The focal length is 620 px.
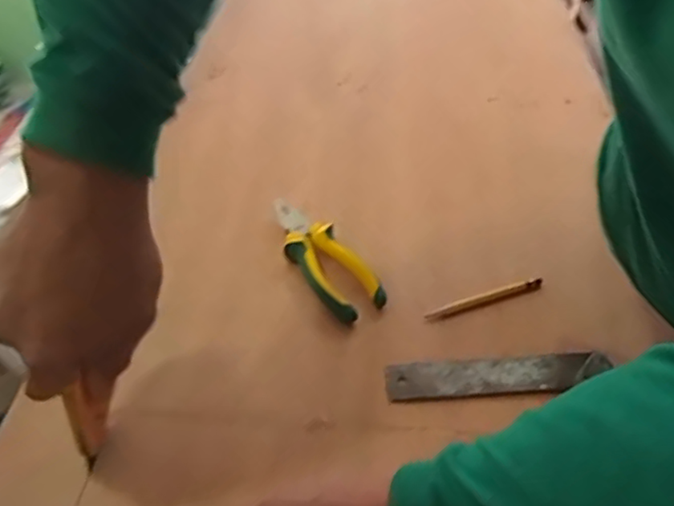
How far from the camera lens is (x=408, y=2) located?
3.395 feet

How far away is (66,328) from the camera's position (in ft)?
1.14

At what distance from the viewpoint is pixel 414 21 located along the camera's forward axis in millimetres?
1008

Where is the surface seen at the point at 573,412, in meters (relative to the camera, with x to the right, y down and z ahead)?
(0.104, 0.070, 0.266)

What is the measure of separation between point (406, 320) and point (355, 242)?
103 mm

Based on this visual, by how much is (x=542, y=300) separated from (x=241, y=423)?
0.935 ft

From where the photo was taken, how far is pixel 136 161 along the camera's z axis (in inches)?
13.28

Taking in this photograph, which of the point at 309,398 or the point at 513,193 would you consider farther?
the point at 513,193

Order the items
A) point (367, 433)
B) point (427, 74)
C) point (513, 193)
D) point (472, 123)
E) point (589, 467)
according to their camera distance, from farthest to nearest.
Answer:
point (427, 74) > point (472, 123) > point (513, 193) > point (367, 433) > point (589, 467)

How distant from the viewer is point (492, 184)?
2.326ft

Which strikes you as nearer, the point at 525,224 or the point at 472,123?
the point at 525,224

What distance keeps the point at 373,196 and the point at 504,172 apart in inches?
6.90

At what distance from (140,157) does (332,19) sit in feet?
2.20

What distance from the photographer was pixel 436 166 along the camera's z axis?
28.40 inches

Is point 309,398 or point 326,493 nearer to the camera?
point 326,493

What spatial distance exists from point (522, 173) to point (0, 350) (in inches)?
68.13

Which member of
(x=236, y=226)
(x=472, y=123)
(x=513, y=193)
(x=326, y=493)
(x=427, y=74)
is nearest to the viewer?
(x=326, y=493)

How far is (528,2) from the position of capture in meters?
1.10

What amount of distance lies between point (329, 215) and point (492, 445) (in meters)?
0.36

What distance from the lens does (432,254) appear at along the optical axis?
0.60 m

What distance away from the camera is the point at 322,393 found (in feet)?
1.58

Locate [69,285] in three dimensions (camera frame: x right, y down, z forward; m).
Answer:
(-0.138, 0.017, 0.336)

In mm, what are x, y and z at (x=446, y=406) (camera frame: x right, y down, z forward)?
(85, 119, 474)
